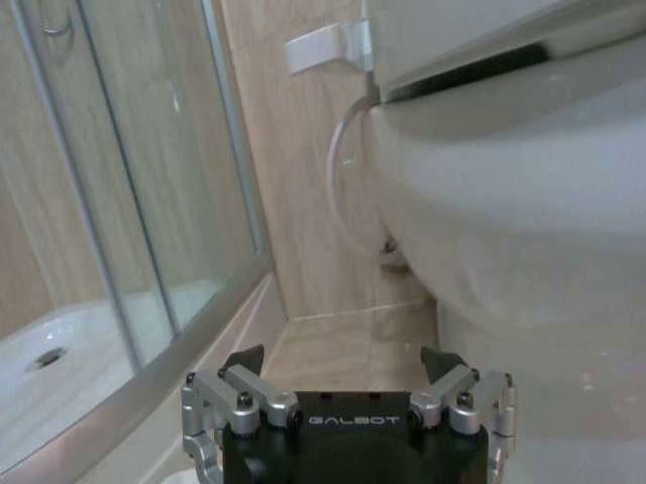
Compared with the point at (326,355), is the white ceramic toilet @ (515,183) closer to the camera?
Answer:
Yep.
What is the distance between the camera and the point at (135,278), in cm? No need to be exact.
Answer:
54 centimeters.
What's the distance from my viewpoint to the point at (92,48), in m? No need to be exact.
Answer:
0.49 meters.
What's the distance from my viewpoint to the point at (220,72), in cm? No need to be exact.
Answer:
82 centimeters.
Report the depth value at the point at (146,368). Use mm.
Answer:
536 millimeters.
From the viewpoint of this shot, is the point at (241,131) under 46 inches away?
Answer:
Yep.
